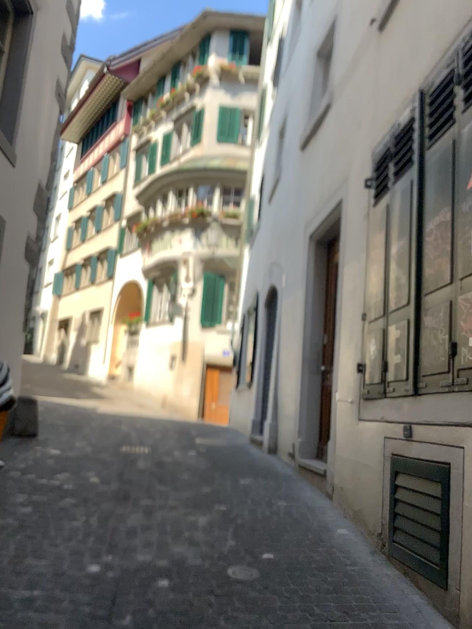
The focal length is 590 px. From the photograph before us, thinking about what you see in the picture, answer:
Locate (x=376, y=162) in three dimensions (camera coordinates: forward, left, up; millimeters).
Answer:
(4681, -1113, 1199)

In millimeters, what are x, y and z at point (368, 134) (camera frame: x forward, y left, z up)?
(4970, -1111, 1504)

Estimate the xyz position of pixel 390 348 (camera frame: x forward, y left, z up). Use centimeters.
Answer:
(404, -106, -23)

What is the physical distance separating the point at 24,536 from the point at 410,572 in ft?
7.65

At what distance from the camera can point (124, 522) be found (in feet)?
13.7

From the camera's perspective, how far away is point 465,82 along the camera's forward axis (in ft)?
10.7

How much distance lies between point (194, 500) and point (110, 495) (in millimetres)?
672

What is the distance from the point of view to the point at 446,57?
142 inches

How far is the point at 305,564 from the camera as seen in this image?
3.56 meters

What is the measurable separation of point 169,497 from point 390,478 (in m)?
1.90

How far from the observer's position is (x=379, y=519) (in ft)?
13.0

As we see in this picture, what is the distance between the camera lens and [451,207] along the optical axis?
10.7 ft

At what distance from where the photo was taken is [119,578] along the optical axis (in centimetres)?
323

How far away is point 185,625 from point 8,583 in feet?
3.18

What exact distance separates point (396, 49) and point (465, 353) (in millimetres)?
2700

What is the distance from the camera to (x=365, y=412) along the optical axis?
14.6 feet

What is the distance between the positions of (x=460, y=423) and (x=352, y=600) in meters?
1.08

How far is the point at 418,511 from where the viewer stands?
3.39m
